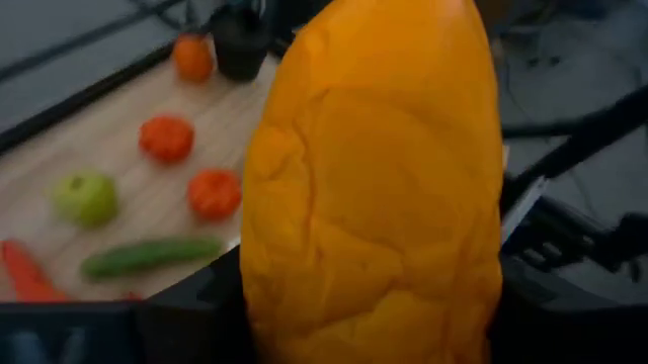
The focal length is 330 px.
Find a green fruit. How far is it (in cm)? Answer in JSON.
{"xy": [84, 197], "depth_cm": 40.1}
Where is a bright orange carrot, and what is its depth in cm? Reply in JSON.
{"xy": [34, 288], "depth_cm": 36.2}
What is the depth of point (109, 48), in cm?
166.1
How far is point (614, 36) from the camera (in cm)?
397.9
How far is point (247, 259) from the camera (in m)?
0.07
